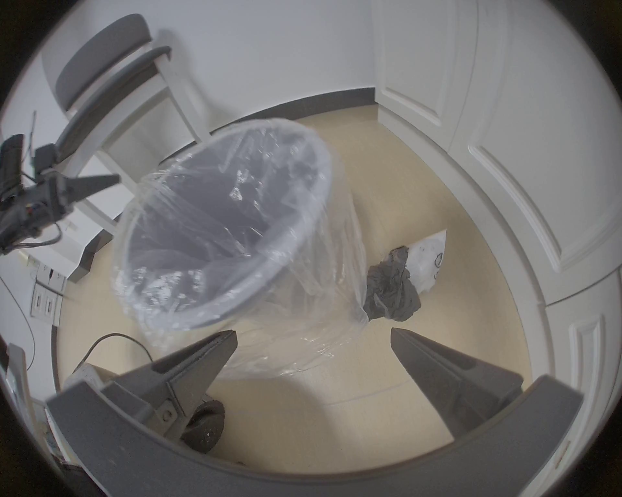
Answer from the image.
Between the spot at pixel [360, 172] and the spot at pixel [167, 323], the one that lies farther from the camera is the spot at pixel [360, 172].
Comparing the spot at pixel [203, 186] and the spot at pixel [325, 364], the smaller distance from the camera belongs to the spot at pixel [203, 186].
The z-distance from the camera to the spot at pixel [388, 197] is 383 mm.
